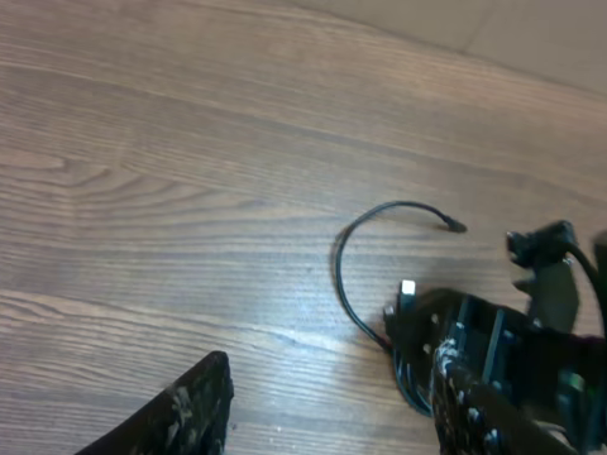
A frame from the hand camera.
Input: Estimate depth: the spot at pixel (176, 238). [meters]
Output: Somewhere near 0.390 meters.
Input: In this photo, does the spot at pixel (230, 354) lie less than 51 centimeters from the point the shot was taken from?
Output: Yes
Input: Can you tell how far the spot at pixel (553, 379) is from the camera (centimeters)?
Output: Looks like 22.8 centimeters.
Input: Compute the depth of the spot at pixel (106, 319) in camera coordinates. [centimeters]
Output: Around 36.1 centimeters.
